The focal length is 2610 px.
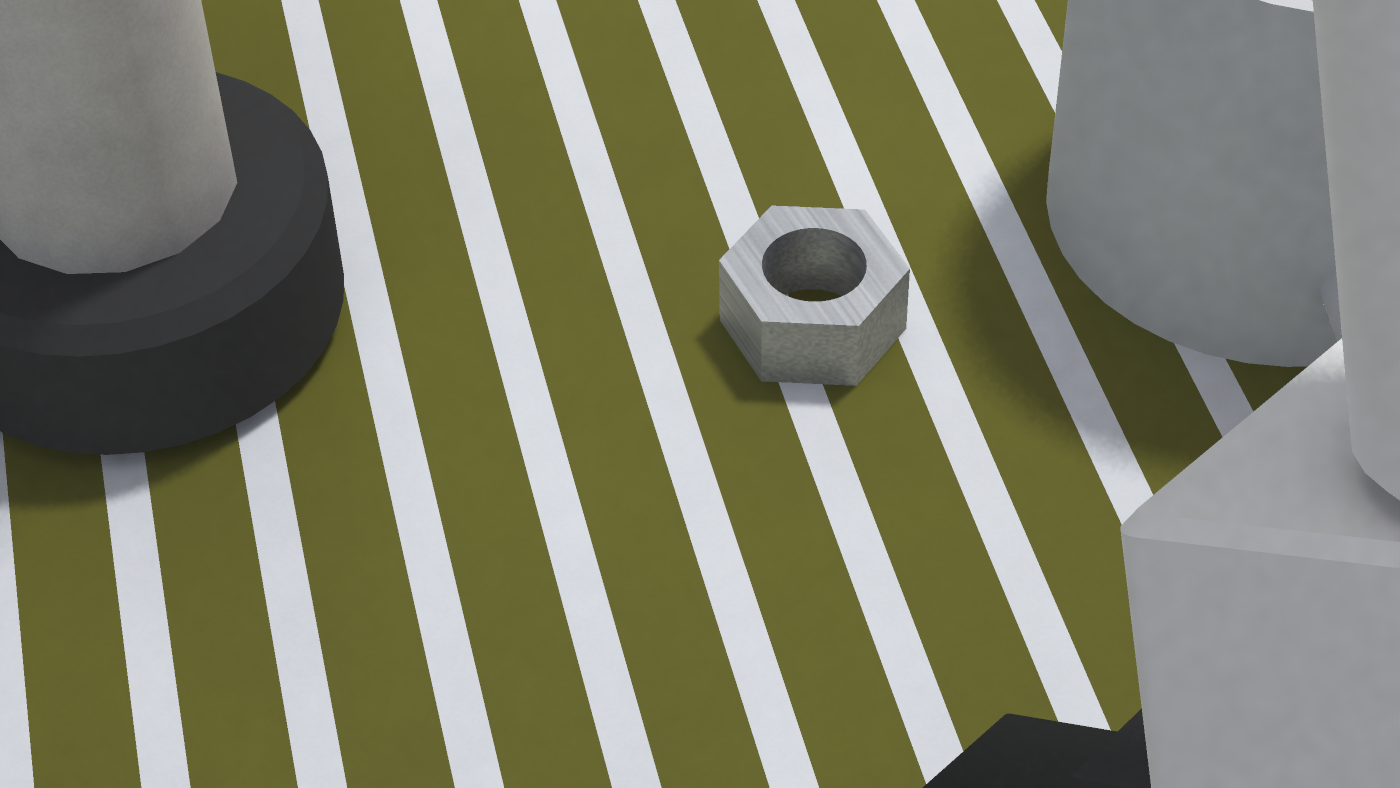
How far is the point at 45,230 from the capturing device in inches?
18.65

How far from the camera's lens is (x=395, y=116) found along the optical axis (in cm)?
56.2

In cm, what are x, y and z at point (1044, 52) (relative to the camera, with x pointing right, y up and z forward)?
(7.6, 7.5, 57.3)

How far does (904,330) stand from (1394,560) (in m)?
0.302

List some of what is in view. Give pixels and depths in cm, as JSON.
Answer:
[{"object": "nut", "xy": [818, 263], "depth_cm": 51.9}]

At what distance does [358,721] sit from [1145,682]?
9.58 inches

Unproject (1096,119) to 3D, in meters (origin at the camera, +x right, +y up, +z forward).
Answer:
(0.075, 0.052, 0.495)

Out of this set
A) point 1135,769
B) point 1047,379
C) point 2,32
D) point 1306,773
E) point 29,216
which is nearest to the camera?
point 1306,773

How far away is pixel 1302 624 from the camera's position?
0.728 ft

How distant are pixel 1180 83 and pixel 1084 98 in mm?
32

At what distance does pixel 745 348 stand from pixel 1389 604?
298 mm

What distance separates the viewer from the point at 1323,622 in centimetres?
22.0

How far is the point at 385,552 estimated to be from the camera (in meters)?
0.480

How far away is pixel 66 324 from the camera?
0.472 meters

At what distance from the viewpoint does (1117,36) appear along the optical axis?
477 millimetres

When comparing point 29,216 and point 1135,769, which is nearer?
point 1135,769

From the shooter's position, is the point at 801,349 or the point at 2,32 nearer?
the point at 2,32

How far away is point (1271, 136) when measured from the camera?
0.467 metres
